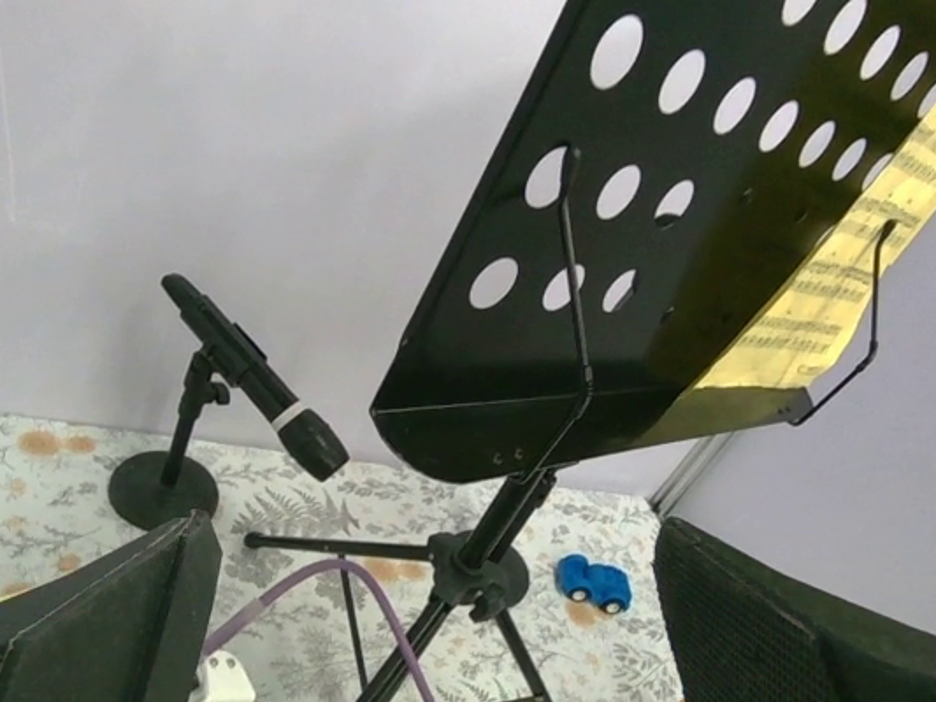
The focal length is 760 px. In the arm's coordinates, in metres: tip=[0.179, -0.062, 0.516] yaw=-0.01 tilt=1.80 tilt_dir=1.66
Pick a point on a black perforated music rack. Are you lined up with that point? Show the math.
Black perforated music rack: pixel (736, 106)
Going straight down, the gripper lands: below the image
Error right in the image ≈ 0.094 m
Error up in the image ≈ 0.202 m
Image right, in the arm's axes = (cos(yaw), sin(yaw)) = (cos(-0.01), sin(-0.01)) = (1.000, -0.010)
Image up, in the arm's axes = (-sin(yaw), cos(yaw)) = (0.010, 1.000)
Move = error right × image right + error up × image up = 0.094 × (1.000, -0.010) + 0.202 × (0.010, 1.000) = (0.096, 0.201) m
New position = tip + move = (0.179, -0.062) + (0.096, 0.201) = (0.275, 0.139) m
Distance to move = √(0.096² + 0.201²) = 0.223 m
Lined up (within 0.02 m)? 0.223 ≥ 0.02, so no
